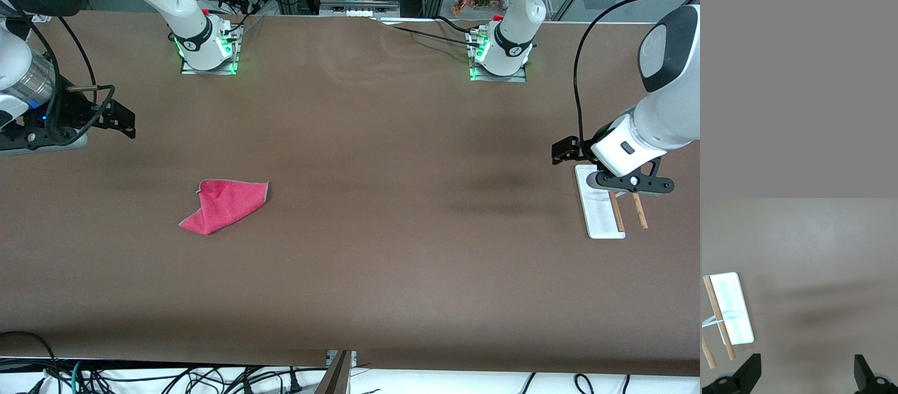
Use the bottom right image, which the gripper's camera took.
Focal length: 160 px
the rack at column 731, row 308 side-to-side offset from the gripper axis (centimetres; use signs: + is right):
-27.0
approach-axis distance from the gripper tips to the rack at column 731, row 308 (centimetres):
34.3
